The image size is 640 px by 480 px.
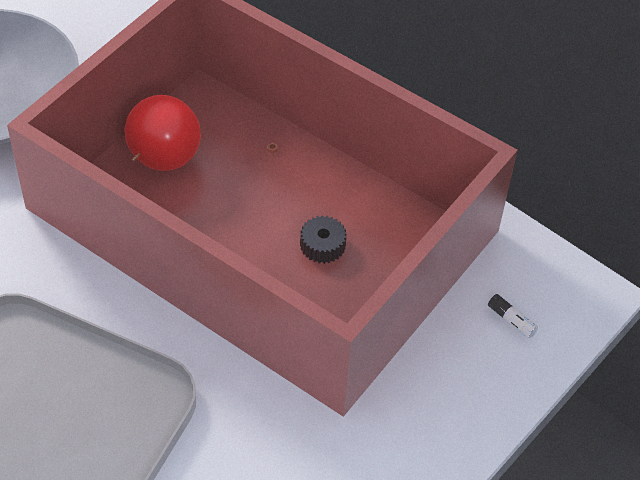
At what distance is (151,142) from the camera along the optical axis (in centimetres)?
126.3

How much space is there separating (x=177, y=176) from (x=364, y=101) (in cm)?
20.2

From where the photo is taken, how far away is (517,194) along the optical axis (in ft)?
6.039

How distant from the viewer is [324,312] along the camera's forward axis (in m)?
1.079

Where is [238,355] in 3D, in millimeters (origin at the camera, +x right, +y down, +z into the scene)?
(-73, 104, 1192)

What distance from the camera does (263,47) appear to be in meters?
1.307

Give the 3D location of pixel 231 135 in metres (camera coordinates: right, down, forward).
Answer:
(-0.090, -0.106, 1.348)

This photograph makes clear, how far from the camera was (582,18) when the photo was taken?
1553 millimetres

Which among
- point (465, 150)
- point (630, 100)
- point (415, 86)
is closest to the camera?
point (465, 150)

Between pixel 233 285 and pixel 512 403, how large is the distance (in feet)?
0.888

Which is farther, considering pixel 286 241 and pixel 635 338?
pixel 635 338

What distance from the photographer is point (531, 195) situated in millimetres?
1821

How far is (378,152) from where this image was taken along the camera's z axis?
51.31 inches

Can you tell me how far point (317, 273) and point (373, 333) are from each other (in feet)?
0.517

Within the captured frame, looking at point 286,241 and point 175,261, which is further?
point 286,241

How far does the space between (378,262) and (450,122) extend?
0.151 metres

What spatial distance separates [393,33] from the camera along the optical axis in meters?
1.810
